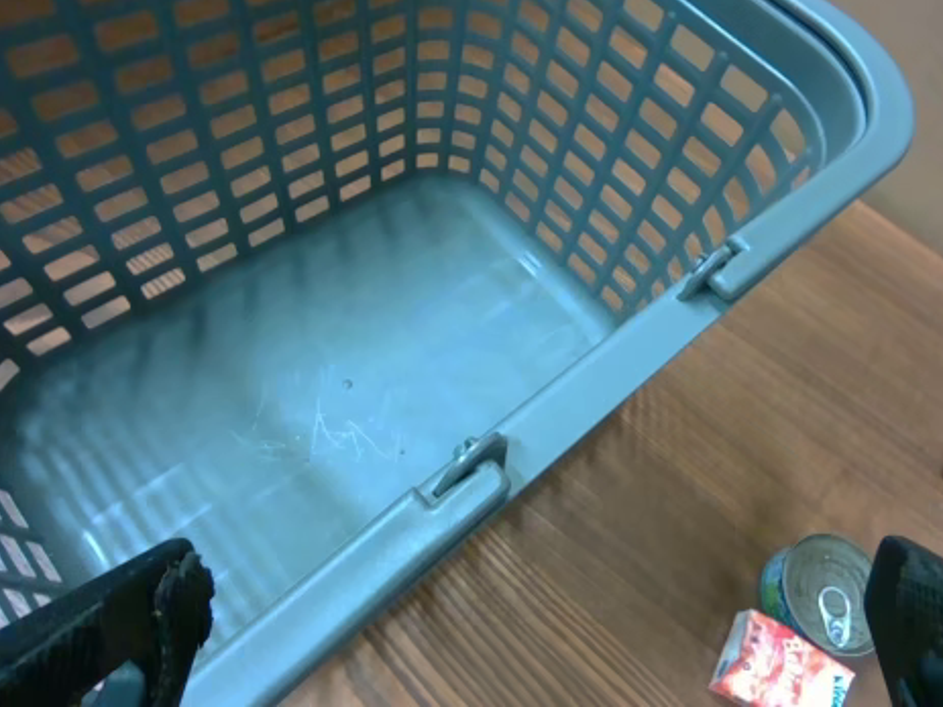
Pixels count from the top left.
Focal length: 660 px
(1) To slide the red packet at pixel (774, 673) to the nearest side edge of the photo, which way should it move, left or right?
Solution: right
(2) If each half of the frame held a separate inventory, which half's inventory, right or left, would be missing the red packet at pixel (774, 673)?
Solution: left
